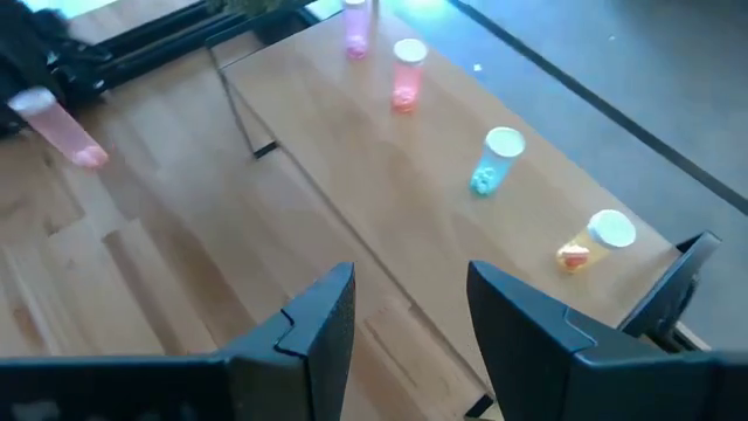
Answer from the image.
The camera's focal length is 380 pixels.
If the gripper swept sideways toward the white cap at (x=611, y=229), which of its sides, right or left, would the gripper reach first, as seen from the camera? Left
Which side should I shove the white cap at (x=611, y=229) from, left or right, so it slides out of the frame across the closer side edge? Left
